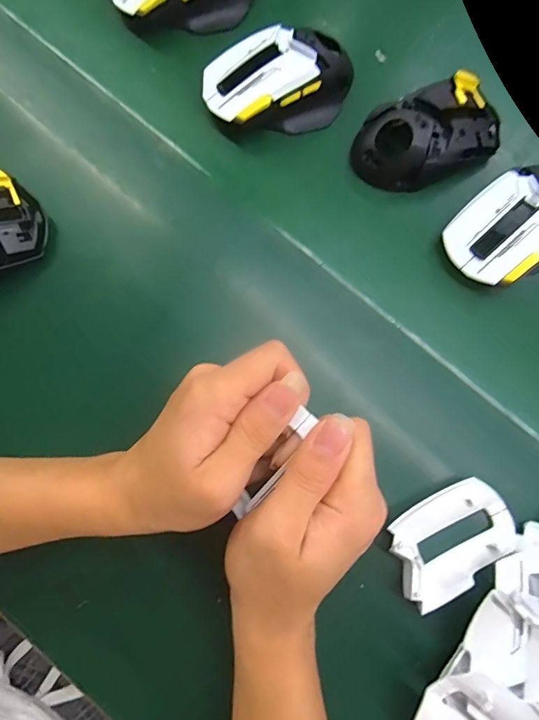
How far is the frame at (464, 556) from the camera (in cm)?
28.0
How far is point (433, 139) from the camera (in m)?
0.320
